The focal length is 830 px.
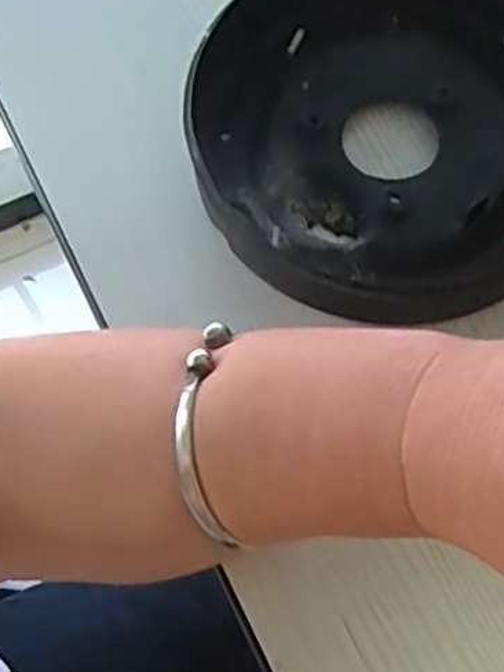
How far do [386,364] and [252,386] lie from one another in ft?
0.12

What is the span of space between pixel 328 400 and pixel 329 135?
16.0 centimetres

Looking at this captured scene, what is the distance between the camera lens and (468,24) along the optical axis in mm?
353

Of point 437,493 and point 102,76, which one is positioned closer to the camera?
point 437,493

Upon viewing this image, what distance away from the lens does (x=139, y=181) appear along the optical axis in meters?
1.23

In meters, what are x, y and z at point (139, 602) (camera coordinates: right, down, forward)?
(-0.068, 0.162, 0.492)

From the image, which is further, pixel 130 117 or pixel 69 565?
pixel 130 117

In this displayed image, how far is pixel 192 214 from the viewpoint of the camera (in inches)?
51.93

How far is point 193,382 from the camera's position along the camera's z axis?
0.735 ft

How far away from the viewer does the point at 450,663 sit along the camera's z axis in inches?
10.17

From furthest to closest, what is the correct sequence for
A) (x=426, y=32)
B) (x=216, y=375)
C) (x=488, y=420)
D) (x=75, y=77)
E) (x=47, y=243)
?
(x=47, y=243)
(x=75, y=77)
(x=426, y=32)
(x=216, y=375)
(x=488, y=420)

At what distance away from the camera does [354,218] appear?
0.32 meters

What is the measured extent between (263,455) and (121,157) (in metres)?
1.03

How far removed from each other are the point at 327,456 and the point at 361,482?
11 mm

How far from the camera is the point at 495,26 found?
352mm

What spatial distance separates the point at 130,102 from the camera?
3.587 ft

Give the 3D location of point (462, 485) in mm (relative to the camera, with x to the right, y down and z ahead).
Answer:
(44, 31, 169)

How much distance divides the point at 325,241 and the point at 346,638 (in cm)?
14.3

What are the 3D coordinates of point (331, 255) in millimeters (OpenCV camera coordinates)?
(30, -30, 310)

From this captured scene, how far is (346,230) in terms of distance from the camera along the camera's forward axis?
1.038ft

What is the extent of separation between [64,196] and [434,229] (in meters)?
0.94

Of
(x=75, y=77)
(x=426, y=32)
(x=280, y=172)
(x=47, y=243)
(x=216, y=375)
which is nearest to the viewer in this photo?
(x=216, y=375)

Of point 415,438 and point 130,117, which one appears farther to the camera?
point 130,117
